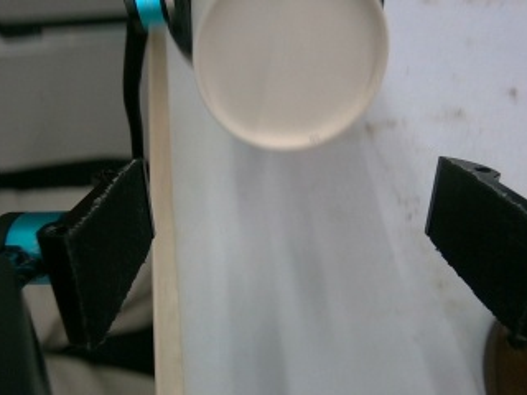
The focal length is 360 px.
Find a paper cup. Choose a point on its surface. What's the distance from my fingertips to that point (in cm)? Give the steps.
Where the fingertips would meet: pixel (289, 218), depth ≈ 11.2 cm
Paper cup: pixel (289, 58), depth ≈ 14.1 cm
Forward = object depth - fingertip depth = 14.1 - 11.2 = 2.9 cm
Right of the fingertips ≈ 0.2 cm
Down from the fingertips ≈ -6.1 cm
Total distance = √(forward² + right² + down²) = √(2.9² + 0.2² + (-6.1)²) = 6.8 cm
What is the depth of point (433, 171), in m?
0.237
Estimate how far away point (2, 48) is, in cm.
125.0
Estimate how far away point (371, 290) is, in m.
0.199
